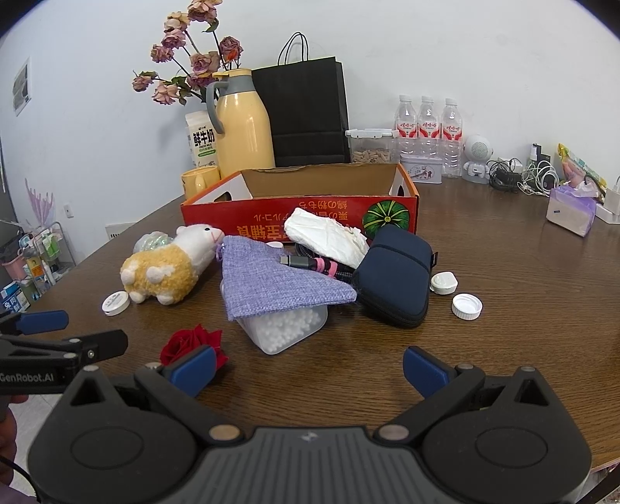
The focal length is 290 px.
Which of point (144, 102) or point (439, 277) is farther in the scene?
point (144, 102)

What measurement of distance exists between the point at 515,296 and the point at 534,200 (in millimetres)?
490

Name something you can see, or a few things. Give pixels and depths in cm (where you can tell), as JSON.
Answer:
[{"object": "open red cardboard box", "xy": [271, 208], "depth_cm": 35.7}, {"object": "purple cloth pouch", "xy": [271, 279], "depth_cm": 22.9}, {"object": "clear plastic container", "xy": [287, 330]}, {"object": "navy zip case", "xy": [395, 275], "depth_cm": 24.6}, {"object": "yellow-white plush sheep", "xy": [167, 268], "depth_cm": 27.1}, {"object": "tissue pack", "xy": [572, 209]}]

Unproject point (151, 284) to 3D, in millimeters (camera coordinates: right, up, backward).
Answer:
(-170, -6, -276)

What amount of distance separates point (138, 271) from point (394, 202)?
30.7cm

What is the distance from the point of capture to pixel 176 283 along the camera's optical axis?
0.920 feet

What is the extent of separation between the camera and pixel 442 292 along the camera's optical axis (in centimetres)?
26.6

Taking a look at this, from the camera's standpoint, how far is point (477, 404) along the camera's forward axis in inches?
3.06

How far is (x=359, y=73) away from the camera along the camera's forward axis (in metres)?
0.639

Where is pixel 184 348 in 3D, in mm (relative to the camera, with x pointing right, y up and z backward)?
(-96, -52, -200)

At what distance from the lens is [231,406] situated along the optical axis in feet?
0.613

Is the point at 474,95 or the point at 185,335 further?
the point at 474,95

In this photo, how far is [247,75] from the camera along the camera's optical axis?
54.2cm

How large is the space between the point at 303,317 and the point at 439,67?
77.9 centimetres

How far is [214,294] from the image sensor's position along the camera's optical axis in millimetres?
309

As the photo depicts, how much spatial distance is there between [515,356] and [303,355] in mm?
182

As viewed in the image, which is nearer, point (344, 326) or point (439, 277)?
point (344, 326)

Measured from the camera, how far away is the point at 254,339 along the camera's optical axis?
0.725 ft
